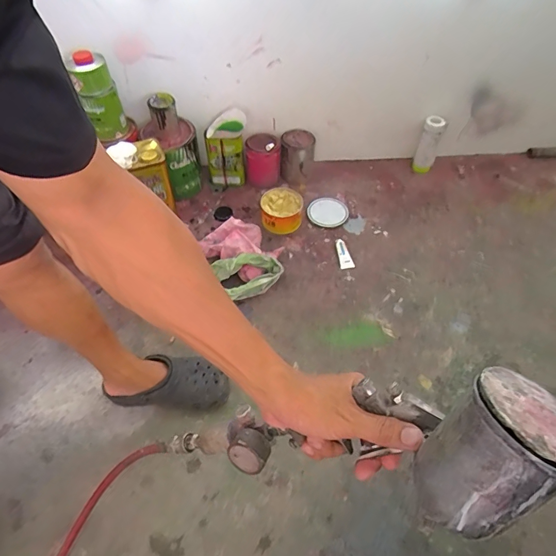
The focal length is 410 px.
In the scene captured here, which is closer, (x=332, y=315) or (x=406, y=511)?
(x=406, y=511)

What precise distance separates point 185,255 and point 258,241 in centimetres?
84.5

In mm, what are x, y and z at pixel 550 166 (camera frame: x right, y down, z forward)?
(980, -402, 1487)

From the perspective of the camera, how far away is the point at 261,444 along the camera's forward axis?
1.403 feet

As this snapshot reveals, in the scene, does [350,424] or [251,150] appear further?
[251,150]

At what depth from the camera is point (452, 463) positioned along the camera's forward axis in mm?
279

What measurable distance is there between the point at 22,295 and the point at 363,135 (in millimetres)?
1316

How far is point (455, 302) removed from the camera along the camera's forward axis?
114.6 centimetres

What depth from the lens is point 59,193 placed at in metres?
0.30

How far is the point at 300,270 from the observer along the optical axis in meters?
1.17

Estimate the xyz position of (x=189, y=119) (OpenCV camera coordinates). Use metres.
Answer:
(-0.276, -0.496, 1.292)

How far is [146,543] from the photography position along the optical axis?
0.76m

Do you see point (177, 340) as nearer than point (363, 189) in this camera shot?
Yes

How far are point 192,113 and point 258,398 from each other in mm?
1124

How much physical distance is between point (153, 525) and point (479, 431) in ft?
2.36

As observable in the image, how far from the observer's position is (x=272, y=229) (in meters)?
1.27

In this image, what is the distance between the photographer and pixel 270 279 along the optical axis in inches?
43.72

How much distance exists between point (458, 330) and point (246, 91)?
3.094 feet

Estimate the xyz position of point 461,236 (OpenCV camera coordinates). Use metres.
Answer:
(0.554, -0.125, 1.246)

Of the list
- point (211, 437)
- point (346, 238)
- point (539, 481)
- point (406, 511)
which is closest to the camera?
point (539, 481)

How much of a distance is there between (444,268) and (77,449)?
1019 mm

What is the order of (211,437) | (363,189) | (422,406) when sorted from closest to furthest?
(422,406) < (211,437) < (363,189)

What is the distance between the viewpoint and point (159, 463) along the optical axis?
0.84 metres
